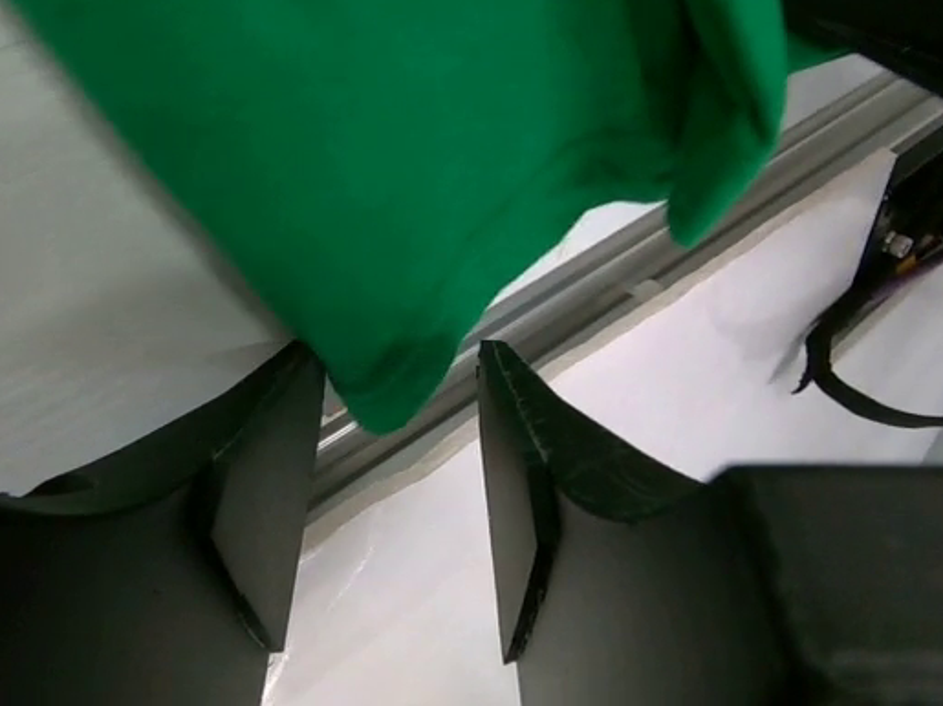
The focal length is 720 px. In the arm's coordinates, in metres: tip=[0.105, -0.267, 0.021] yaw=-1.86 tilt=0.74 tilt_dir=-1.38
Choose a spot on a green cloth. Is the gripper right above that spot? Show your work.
Green cloth: pixel (396, 48)
Spot straight below the gripper: (365, 329)
Gap right in the picture: about 0.010 m
Gap up in the picture: about 0.059 m
Picture right, in the arm's axes = (cos(yaw), sin(yaw)) = (cos(-1.86), sin(-1.86)) = (-0.285, -0.958)
Picture up, in the arm's axes = (-sin(yaw), cos(yaw)) = (0.958, -0.285)
Move = gap right * picture right + gap up * picture up = 0.010 * (-0.285, -0.958) + 0.059 * (0.958, -0.285) = (0.054, -0.026) m
Goal = tip + move = (0.105, -0.267) + (0.054, -0.026) = (0.159, -0.293) m
Length of the move = sqrt(0.054^2 + (-0.026)^2) = 0.060 m
Lined up (within 0.02 m)? 0.060 >= 0.02, so no
